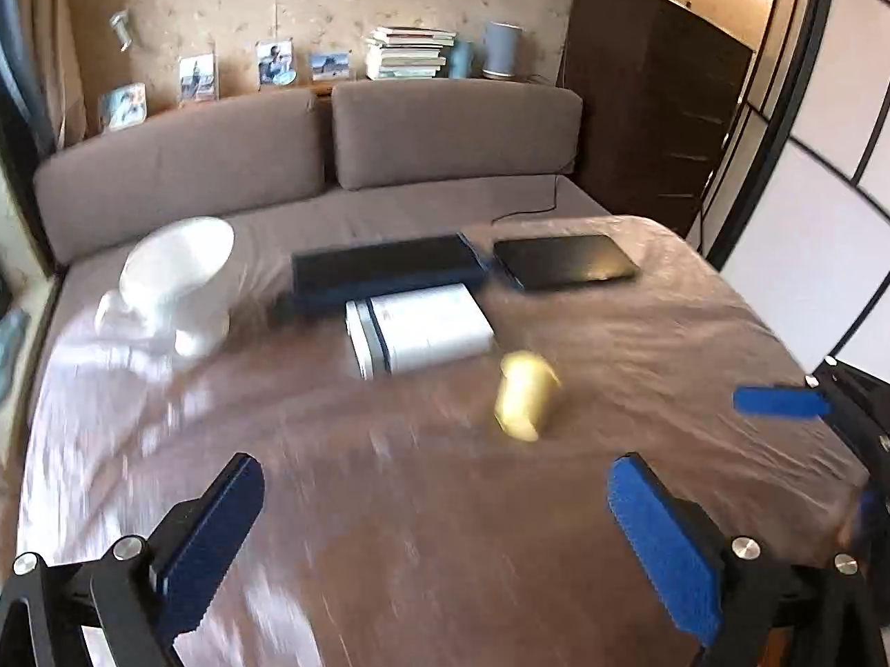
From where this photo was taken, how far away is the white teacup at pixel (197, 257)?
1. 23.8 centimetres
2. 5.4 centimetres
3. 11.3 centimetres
1
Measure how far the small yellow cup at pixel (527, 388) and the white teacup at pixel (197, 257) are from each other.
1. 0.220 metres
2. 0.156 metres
1
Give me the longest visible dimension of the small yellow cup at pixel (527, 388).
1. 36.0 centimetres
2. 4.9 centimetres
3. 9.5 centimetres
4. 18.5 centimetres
2
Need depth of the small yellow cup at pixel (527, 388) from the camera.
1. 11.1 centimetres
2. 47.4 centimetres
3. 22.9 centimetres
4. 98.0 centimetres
3
